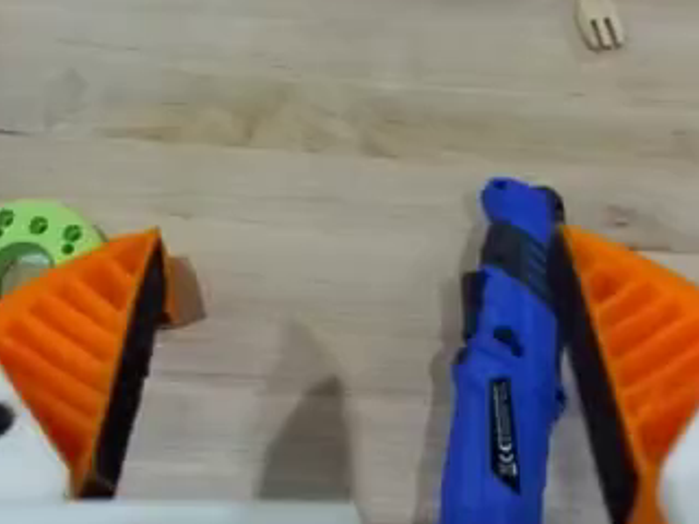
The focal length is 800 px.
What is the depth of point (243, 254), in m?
0.435
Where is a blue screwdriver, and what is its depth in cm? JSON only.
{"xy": [507, 391], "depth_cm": 36.3}
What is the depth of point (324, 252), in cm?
43.5
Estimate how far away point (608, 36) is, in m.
0.484
